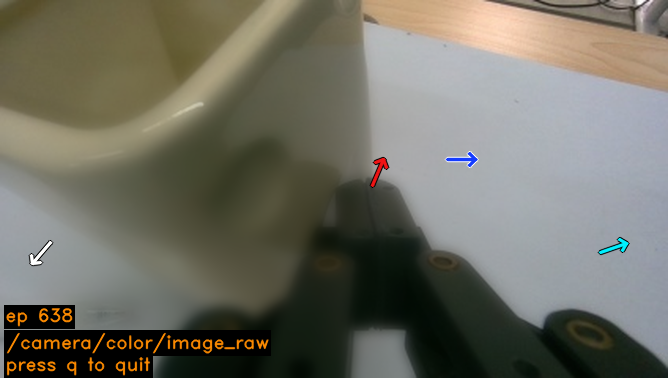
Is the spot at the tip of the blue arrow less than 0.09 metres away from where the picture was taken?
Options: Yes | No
No
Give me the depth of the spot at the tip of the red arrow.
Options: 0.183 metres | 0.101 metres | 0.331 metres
0.183 metres
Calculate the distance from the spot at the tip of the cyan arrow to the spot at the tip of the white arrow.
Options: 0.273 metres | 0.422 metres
0.273 metres
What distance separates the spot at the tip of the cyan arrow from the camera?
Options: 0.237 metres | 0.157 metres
0.157 metres
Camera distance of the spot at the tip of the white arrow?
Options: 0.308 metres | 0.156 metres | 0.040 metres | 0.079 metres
0.156 metres
